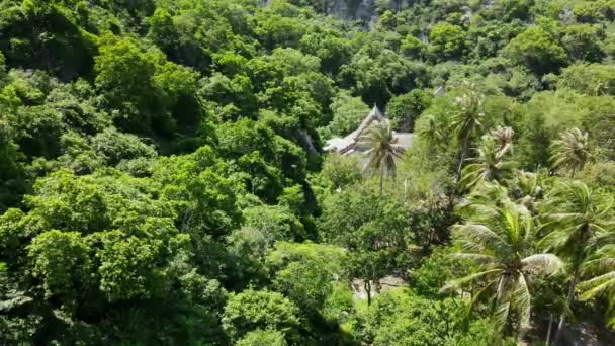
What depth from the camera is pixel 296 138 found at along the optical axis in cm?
5519

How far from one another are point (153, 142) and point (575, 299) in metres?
29.4

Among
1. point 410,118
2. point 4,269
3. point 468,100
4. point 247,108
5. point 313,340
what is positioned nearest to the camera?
point 4,269

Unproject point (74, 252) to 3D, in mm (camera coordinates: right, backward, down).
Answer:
(-8757, -18484, 2982)

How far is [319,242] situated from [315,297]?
13.0m

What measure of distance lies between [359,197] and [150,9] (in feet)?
106

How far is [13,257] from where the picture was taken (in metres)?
19.0

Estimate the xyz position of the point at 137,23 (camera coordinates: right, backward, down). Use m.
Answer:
(-17.29, -49.94, -15.14)

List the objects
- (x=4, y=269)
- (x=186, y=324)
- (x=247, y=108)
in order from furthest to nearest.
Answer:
(x=247, y=108) → (x=186, y=324) → (x=4, y=269)

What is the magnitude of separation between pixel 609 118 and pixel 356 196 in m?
29.6

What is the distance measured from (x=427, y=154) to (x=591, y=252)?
25.2 metres

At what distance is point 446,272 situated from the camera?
2973cm

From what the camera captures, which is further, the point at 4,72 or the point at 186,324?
the point at 4,72

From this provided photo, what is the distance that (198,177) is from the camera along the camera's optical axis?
2672cm

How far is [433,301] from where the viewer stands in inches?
1028

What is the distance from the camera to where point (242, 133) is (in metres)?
42.1

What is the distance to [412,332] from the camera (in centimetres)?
2322

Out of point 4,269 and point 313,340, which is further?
point 313,340

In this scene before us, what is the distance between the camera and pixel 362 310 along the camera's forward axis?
2970 cm

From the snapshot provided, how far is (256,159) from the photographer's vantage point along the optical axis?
41.6 meters

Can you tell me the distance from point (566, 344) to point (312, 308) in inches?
633

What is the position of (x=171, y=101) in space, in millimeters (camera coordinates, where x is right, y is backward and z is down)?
(-11022, -39875, -5778)

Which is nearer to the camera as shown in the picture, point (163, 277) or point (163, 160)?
point (163, 277)
